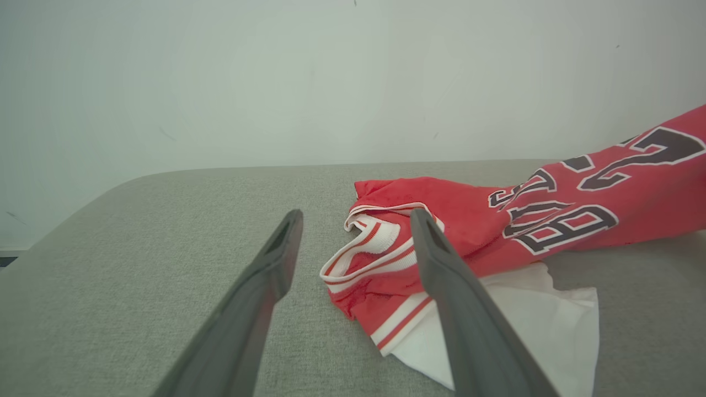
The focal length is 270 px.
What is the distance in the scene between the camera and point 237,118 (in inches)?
22.28

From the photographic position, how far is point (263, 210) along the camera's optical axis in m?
0.320

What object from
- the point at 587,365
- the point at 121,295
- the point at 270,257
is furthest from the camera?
the point at 121,295

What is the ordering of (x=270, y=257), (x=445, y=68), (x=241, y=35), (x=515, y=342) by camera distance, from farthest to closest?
1. (x=445, y=68)
2. (x=241, y=35)
3. (x=270, y=257)
4. (x=515, y=342)

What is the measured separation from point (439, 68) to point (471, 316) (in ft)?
1.959

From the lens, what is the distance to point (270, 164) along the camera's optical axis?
622 mm

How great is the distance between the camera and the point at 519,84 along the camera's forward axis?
22.64 inches

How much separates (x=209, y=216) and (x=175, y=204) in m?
0.068

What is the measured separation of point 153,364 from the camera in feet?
0.577

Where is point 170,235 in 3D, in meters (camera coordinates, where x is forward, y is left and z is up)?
(0.285, 0.198, -0.028)

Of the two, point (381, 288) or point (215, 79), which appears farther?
point (215, 79)

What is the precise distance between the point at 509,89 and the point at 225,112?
0.616 metres

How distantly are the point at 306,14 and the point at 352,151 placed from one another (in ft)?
0.911

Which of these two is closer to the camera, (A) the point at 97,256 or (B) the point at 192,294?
(B) the point at 192,294

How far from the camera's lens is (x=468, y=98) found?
0.583 metres

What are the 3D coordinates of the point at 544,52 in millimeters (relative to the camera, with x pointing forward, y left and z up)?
(545, -402, 332)

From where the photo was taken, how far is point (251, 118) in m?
0.568

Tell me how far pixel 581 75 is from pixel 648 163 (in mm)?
545

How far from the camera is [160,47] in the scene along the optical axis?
0.489 meters

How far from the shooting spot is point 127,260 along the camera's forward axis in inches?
9.99

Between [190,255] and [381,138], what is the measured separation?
0.470 m

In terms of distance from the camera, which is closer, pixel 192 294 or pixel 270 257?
pixel 270 257

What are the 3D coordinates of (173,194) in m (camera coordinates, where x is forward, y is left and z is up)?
(0.366, 0.250, 0.021)
